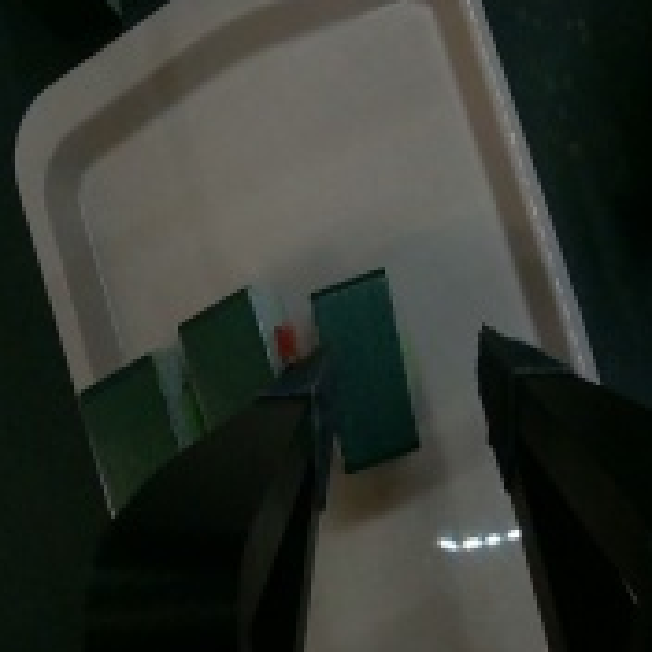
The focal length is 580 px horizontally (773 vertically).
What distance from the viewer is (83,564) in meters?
0.190

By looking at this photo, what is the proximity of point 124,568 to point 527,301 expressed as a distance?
14.3 cm

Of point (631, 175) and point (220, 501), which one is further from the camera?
point (631, 175)

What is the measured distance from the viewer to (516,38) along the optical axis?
0.185 m

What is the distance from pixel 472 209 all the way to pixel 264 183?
0.221 ft

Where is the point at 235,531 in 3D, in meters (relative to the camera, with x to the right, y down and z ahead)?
(-0.012, 0.020, 0.080)

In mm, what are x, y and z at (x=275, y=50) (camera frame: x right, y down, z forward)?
(-16, -68, 189)

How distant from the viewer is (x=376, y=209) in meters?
0.187

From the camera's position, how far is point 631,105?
0.600ft

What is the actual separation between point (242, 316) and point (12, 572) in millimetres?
102

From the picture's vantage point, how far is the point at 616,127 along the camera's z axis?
0.601 feet

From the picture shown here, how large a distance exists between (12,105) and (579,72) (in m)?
0.185

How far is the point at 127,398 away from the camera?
15.9cm

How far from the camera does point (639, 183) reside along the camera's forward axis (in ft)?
0.599

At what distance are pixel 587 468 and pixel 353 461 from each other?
72mm

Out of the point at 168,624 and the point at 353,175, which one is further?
the point at 353,175

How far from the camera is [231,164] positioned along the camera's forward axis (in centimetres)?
19.0

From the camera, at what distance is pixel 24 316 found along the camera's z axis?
0.631 feet

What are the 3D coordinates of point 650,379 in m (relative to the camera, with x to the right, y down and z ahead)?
(0.106, 0.013, 0.182)

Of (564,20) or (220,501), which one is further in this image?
(564,20)

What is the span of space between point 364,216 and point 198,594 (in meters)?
0.127
